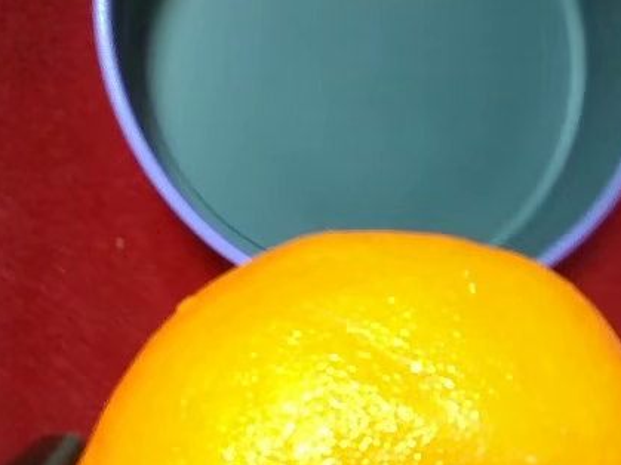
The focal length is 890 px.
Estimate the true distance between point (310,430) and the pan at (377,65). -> approx 7.3 in
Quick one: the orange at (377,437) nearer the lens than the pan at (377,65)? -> yes
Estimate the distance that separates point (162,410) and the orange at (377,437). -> Close to 0.9 in.
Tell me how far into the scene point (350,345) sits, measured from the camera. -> It's about 3.6 in away.
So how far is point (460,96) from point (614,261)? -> I get 2.8 in.
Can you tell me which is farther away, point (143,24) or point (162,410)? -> Point (143,24) is further.
